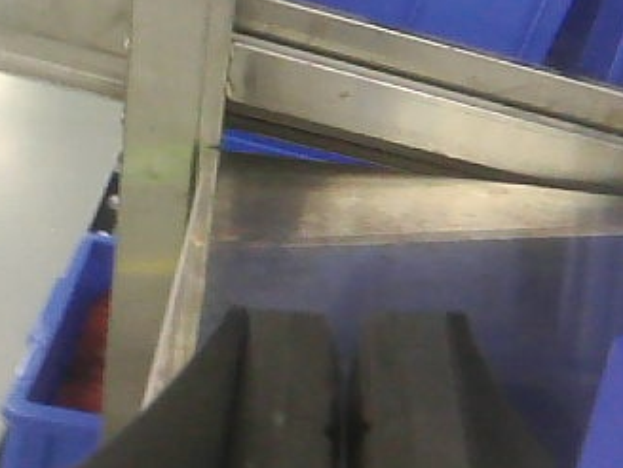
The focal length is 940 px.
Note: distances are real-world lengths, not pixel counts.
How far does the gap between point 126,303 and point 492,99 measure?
0.295 meters

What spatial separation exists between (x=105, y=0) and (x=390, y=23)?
0.712 ft

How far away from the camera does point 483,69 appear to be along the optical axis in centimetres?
66.0

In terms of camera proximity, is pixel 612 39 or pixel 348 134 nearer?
pixel 348 134

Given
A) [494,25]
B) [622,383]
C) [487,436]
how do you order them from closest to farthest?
[487,436] < [622,383] < [494,25]

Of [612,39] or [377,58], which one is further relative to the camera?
[612,39]

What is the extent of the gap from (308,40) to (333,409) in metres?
0.562

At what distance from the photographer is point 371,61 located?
0.647 m

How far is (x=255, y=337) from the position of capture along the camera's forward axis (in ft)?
0.354

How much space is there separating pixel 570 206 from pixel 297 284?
0.789ft

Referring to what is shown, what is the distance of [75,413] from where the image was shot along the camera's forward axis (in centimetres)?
82.0

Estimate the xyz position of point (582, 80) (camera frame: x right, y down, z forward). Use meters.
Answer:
(0.195, -0.110, 0.672)

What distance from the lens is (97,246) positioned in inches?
42.27

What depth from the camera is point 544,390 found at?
1.346ft

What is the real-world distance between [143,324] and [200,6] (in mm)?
227

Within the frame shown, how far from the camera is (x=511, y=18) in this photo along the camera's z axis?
0.723 metres

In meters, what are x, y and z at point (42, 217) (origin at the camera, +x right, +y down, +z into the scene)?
(-0.574, -0.036, 2.019)

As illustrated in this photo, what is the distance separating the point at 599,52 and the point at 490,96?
14.0 cm

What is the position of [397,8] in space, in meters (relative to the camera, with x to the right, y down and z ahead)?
(0.066, -0.172, 0.705)

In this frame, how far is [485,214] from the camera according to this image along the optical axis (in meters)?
0.586

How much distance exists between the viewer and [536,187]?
25.39 inches

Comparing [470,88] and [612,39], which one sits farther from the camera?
[612,39]

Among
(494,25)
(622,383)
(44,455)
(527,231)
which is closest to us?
(622,383)
